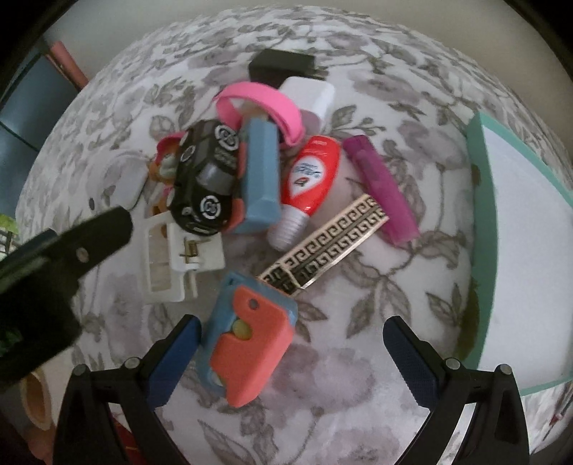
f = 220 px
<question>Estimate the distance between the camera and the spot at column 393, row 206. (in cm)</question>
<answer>about 12.2 centimeters</answer>
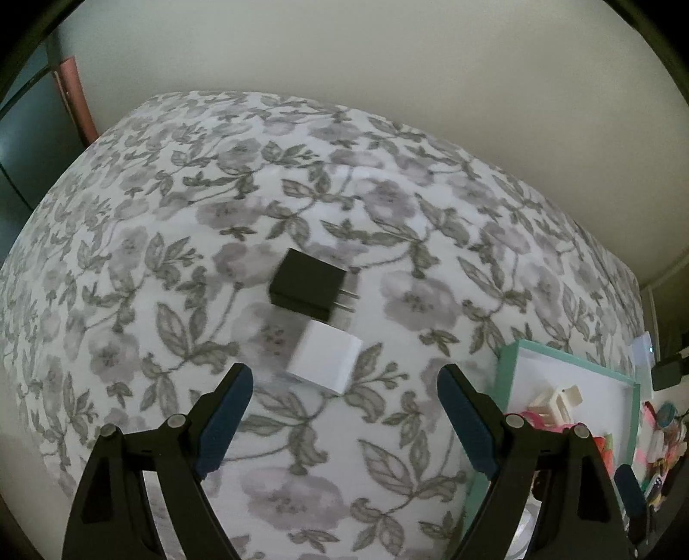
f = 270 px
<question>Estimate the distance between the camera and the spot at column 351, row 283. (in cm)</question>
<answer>about 22.9 centimeters</answer>
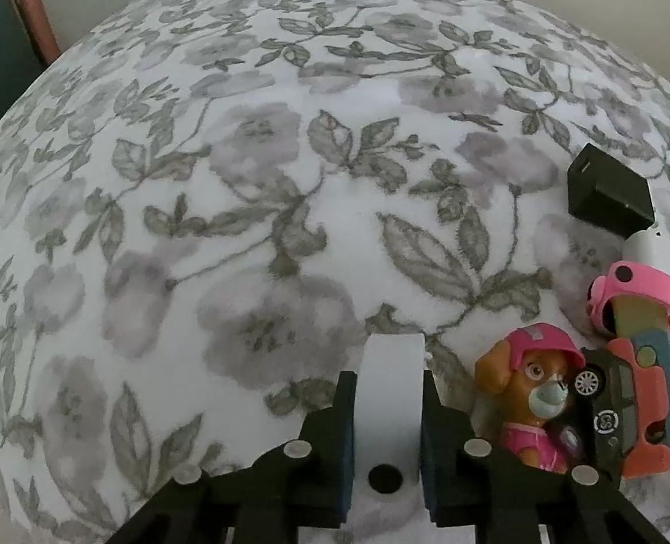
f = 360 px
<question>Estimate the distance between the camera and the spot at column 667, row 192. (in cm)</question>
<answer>about 17.8 centimeters</answer>
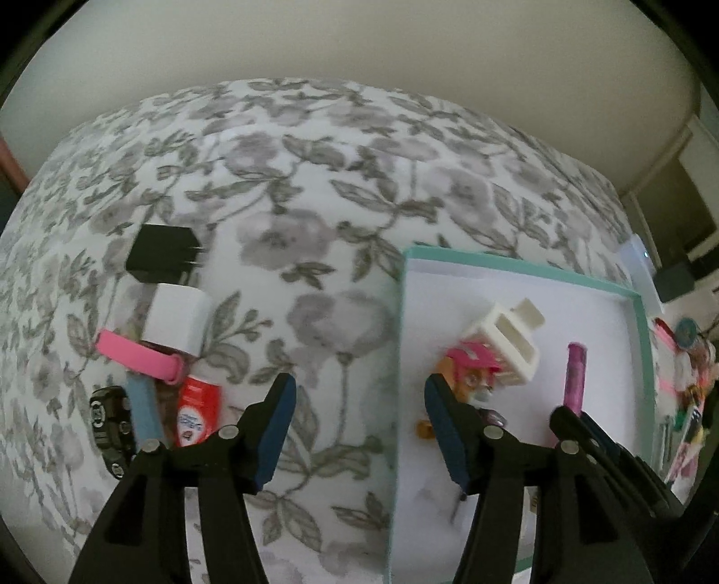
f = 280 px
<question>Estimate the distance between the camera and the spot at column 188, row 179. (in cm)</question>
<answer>about 21.5 centimeters</answer>
